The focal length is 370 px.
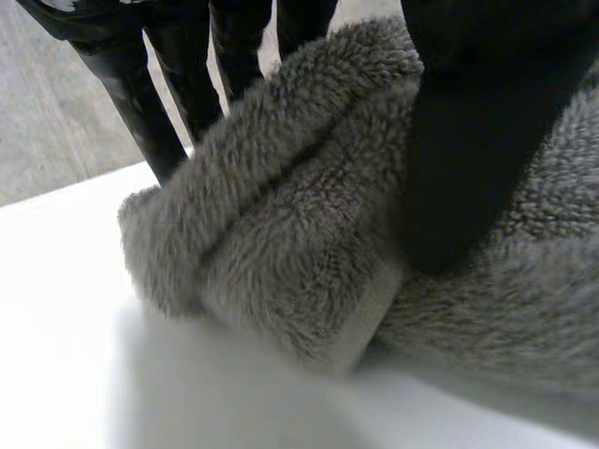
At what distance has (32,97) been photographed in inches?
20.81

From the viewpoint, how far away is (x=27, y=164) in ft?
1.774

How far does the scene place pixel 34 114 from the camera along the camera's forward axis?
1.752 ft

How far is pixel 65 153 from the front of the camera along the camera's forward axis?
0.567 m

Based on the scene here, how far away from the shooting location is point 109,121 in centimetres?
59.3

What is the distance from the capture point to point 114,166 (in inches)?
24.09

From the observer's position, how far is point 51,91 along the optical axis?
0.541m

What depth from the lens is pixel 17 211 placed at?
1.569 feet

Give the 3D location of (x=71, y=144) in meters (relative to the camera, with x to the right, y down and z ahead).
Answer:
(-0.357, -0.130, 0.569)

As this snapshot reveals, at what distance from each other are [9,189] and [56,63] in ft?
0.652

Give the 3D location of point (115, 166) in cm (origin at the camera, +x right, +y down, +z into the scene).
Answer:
(-31.0, -10.3, 61.3)

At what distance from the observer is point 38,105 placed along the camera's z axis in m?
0.535

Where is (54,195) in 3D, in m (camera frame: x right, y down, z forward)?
(-0.353, -0.046, 0.523)
